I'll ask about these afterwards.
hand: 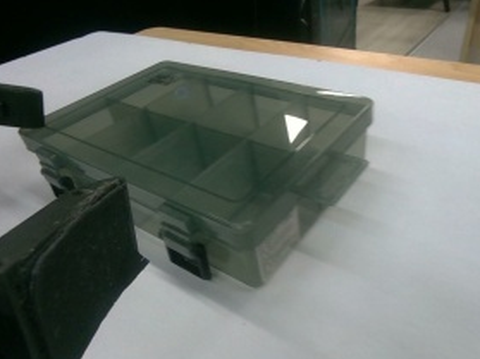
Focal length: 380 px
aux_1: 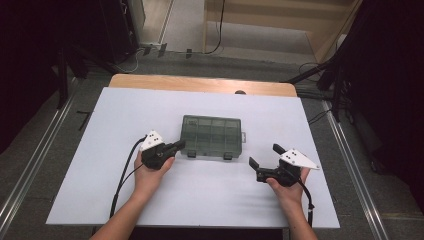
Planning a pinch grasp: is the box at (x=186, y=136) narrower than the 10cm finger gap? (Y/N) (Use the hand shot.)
N
